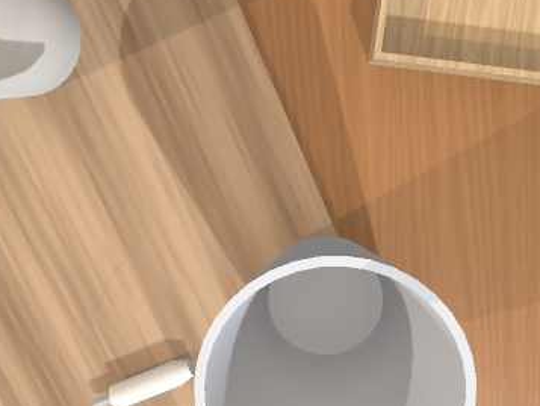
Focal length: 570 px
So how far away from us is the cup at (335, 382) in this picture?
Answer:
Approx. 0.233 meters.
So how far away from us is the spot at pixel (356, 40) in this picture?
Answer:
Approx. 0.242 meters.
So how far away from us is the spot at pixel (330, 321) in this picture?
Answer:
Approx. 0.252 meters.
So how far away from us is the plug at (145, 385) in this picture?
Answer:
Approx. 0.254 meters.
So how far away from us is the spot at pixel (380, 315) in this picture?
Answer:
Approx. 0.250 meters.
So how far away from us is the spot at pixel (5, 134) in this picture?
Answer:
Approx. 0.255 meters.
